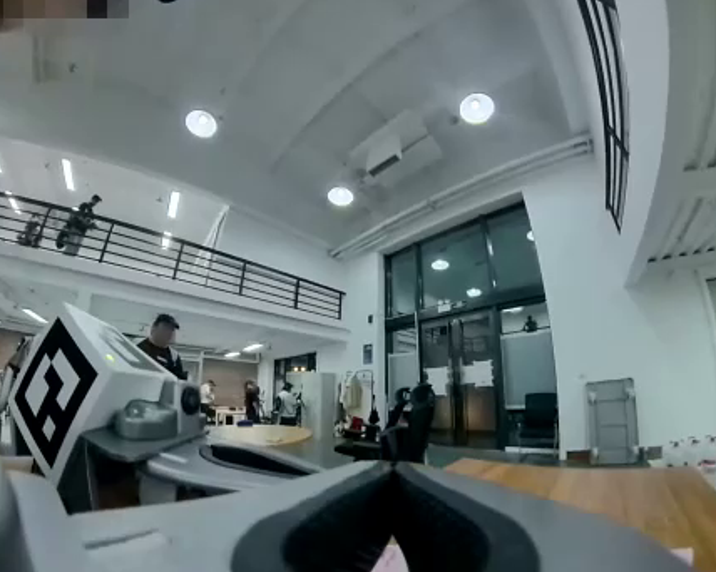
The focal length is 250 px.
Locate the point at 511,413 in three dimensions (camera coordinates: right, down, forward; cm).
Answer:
(252.7, 205.8, 332.2)

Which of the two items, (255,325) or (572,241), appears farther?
(255,325)

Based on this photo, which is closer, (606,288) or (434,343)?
(606,288)

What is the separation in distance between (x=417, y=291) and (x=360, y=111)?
12.673 feet

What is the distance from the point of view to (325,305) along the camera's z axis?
6352 millimetres

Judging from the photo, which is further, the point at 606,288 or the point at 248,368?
the point at 248,368

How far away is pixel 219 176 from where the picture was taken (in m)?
5.287

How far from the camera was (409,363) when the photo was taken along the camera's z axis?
16.887 ft

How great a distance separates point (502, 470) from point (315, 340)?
5898 mm

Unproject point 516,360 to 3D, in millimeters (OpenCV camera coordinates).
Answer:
(2638, 1171, 3567)

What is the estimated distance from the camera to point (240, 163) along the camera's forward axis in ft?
18.366

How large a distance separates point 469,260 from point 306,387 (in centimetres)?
495.6

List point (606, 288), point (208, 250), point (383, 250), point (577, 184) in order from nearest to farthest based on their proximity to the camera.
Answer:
1. point (606, 288)
2. point (577, 184)
3. point (208, 250)
4. point (383, 250)

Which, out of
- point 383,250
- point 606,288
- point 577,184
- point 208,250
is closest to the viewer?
point 606,288

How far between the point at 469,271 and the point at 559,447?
3547 millimetres

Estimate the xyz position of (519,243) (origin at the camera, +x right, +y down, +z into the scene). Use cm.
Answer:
(291.8, -89.8, 413.4)

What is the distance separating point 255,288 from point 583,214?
6.164 meters

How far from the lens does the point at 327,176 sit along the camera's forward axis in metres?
6.048

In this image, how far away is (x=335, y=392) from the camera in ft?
19.609

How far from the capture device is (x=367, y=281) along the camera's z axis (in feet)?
20.933

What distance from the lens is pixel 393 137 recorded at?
4249mm

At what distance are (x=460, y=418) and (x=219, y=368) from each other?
21.643 feet

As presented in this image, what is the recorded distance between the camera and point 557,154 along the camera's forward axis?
3415 millimetres
